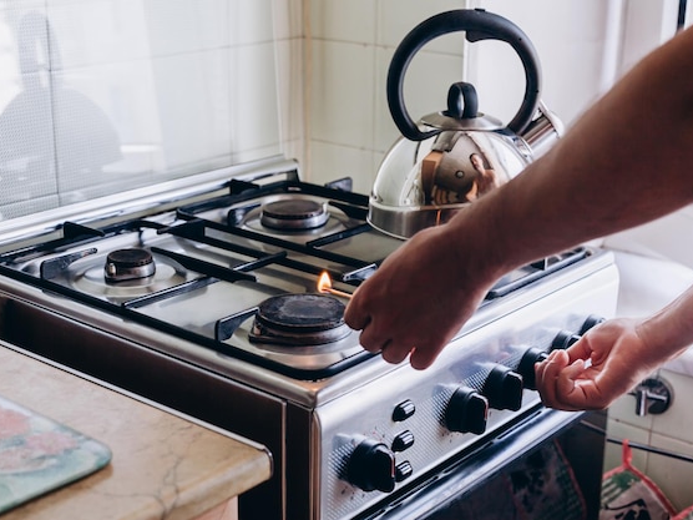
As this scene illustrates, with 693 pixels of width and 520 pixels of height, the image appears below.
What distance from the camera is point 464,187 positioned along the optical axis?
140 cm

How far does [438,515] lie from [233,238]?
1.76 ft

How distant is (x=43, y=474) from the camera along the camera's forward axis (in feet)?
2.89

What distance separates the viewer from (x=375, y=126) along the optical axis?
193 cm

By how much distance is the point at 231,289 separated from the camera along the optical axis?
1.35 meters

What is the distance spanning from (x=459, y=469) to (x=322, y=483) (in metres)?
0.27

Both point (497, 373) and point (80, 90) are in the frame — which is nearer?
point (497, 373)

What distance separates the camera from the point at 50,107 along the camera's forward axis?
1521mm

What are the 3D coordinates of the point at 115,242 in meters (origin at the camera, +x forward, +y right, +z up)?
(1.49, -0.33, 0.03)

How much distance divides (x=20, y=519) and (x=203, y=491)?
0.50 ft

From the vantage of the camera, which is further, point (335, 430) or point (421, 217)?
point (421, 217)

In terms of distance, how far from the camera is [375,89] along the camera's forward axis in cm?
191

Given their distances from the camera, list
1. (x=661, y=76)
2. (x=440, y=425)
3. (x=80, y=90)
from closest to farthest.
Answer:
(x=661, y=76) → (x=440, y=425) → (x=80, y=90)

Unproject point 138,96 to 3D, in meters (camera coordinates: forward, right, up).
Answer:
(1.65, -0.33, 0.26)

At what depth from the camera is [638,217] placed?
0.74 meters

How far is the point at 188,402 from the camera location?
1157mm

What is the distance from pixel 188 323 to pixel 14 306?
0.24m

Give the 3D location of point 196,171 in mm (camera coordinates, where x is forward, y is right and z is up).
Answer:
(1773, -257, 152)

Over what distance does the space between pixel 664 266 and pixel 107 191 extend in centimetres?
110

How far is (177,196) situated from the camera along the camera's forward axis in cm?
167

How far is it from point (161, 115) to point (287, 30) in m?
0.35

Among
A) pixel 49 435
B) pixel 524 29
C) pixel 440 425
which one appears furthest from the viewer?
pixel 524 29

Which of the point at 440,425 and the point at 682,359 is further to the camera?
the point at 682,359
